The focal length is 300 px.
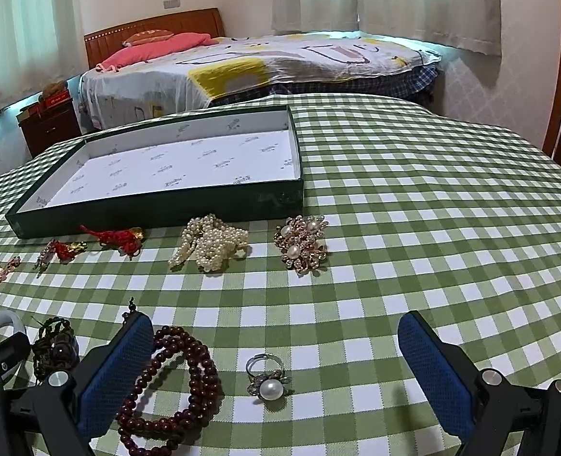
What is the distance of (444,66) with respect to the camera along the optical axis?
4.314ft

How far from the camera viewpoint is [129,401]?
0.395 feet

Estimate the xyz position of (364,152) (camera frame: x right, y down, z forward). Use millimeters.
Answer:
(99, -90, 334)

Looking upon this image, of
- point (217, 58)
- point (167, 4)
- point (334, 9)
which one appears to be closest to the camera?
point (217, 58)

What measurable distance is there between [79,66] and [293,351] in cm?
262.8

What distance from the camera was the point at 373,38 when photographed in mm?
1475

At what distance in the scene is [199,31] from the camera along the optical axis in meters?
2.347

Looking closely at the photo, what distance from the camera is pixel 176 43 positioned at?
1.858m

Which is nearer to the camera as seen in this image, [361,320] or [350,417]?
[350,417]

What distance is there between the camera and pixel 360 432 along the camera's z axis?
0.358ft

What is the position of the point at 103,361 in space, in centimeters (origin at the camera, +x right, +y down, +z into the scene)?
(-5.3, 4.0, 7.1)

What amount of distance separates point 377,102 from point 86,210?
0.561 m

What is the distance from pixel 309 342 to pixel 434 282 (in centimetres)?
9.4

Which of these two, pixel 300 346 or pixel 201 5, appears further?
pixel 201 5

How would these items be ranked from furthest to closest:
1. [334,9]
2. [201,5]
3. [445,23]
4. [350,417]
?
[201,5] → [334,9] → [445,23] → [350,417]

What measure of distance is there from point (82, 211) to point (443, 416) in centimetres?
29.0

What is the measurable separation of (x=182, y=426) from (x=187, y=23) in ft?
10.027

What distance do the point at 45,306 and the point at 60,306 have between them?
0.69 inches

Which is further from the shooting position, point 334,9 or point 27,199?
point 334,9

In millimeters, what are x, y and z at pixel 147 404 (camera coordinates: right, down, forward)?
(-69, 92, 124)

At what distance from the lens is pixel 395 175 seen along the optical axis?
0.951 feet

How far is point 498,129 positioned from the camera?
0.421 m

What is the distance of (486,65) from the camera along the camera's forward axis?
112.9 centimetres
